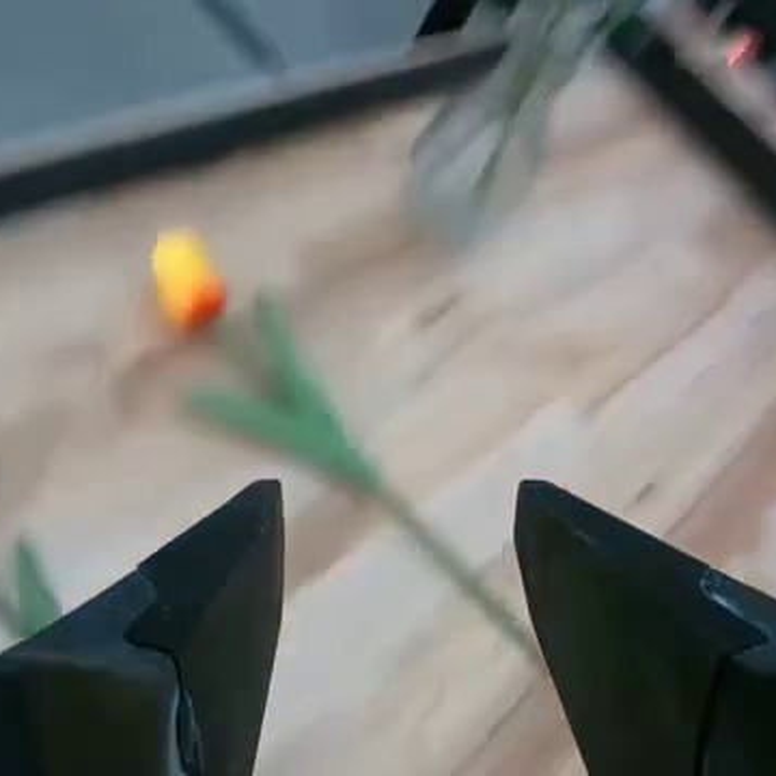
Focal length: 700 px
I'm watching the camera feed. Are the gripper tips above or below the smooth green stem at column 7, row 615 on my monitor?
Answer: above
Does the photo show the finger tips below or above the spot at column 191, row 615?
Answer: above
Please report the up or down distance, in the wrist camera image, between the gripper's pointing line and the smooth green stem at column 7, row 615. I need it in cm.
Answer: down by 11.4 cm
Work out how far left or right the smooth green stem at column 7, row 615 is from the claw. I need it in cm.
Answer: left by 13.6 cm
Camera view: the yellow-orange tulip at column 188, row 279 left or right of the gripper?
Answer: left
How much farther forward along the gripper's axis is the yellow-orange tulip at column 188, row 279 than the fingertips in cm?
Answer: 23.1 cm
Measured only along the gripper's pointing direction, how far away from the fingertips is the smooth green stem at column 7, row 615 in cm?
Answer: 12.3 cm
